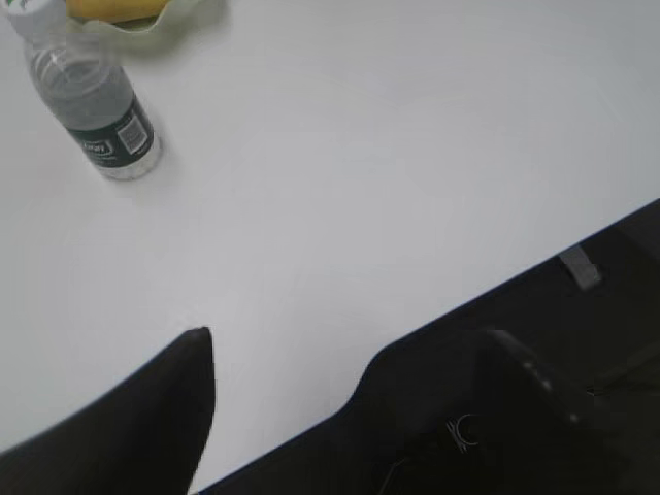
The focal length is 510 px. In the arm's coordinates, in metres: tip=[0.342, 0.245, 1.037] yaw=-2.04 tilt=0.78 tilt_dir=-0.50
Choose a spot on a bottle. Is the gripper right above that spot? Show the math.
Bottle: at (80, 83)
Spot straight below the gripper: (323, 425)
Offset right in the picture ≈ -0.164 m
Offset up in the picture ≈ 0.205 m
Picture right, in the arm's axes = (cos(yaw), sin(yaw)) = (cos(-2.04), sin(-2.04)) = (-0.452, -0.892)
Picture up, in the arm's axes = (-sin(yaw), cos(yaw)) = (0.892, -0.452)
Move = offset right · picture right + offset up · picture up = -0.164 · (-0.452, -0.892) + 0.205 · (0.892, -0.452) = (0.257, 0.054) m
New position = tip + move = (0.342, 0.245) + (0.257, 0.054) = (0.599, 0.299) m
Distance to move = √(0.257² + 0.054²) = 0.263 m
Lined up (within 0.02 m)? 0.263 ≥ 0.02, so no
